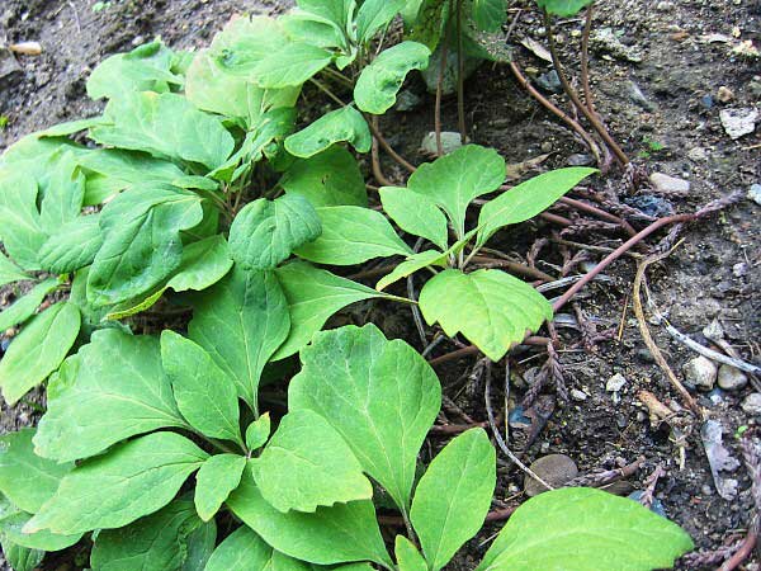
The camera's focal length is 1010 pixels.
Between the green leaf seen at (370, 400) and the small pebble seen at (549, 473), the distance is 83 millimeters.
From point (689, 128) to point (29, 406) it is 366 millimeters.
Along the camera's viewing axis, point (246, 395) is 449 millimeters out.
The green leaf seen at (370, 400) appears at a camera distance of 417 millimeters.
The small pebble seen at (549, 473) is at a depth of 427 millimeters.
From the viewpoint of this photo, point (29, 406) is 521 millimeters away.
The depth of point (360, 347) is 426 millimeters.
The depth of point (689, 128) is 509 millimeters.
